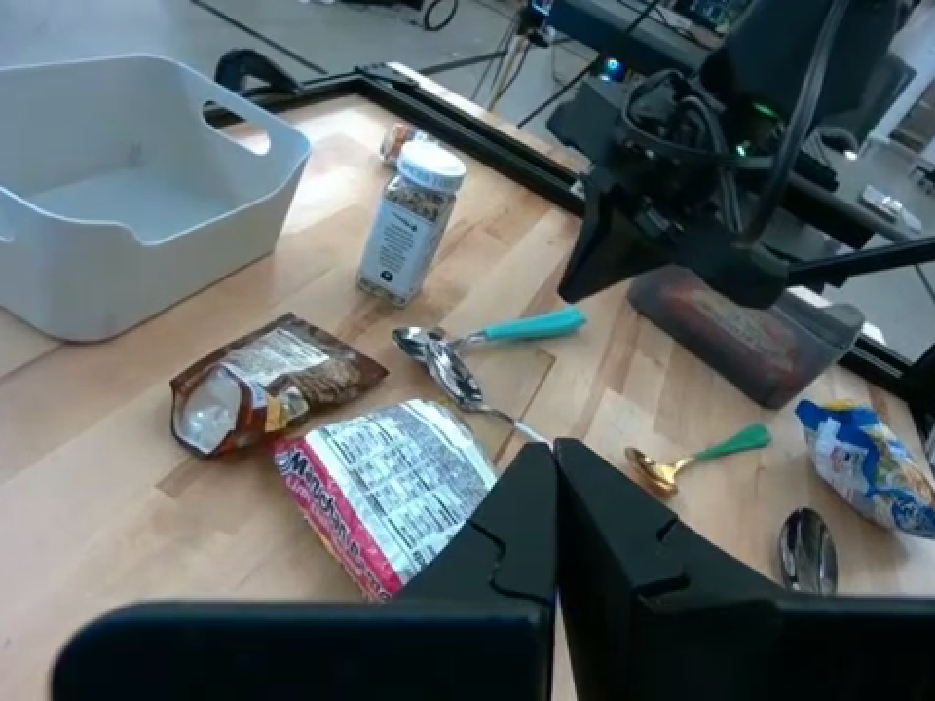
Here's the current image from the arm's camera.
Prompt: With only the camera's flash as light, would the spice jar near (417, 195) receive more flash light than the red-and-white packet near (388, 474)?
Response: no

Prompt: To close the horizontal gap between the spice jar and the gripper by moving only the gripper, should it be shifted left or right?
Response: left

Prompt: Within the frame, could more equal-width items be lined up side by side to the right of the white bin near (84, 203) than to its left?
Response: yes

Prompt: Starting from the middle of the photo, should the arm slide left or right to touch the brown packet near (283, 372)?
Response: left

